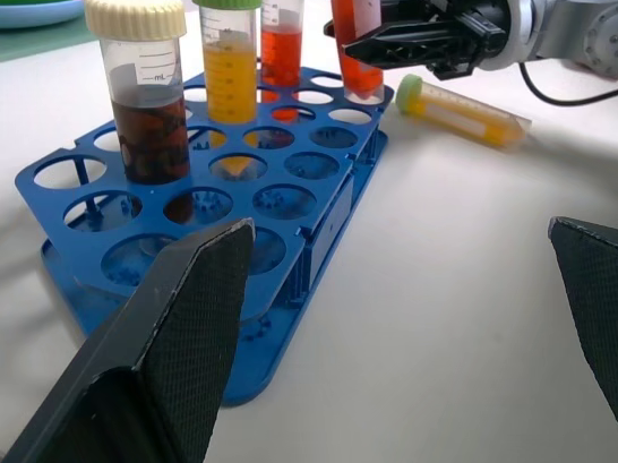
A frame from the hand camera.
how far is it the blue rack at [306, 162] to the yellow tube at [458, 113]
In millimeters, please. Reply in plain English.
The distance separating the blue rack at [306, 162] and the yellow tube at [458, 113] is roughly 195 millimeters.
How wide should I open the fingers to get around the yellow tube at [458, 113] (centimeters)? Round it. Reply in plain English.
The breadth of the yellow tube at [458, 113] is about 3 centimeters.
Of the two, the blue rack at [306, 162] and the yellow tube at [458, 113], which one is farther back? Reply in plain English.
Comparing the blue rack at [306, 162] with the yellow tube at [458, 113], the object at greater depth is the yellow tube.
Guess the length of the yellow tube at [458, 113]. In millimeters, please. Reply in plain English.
At its longest, the yellow tube at [458, 113] measures roughly 118 millimeters.
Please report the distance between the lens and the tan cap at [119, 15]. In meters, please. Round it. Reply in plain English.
Seen from the camera, the tan cap at [119, 15] lies at a depth of 0.17 meters.
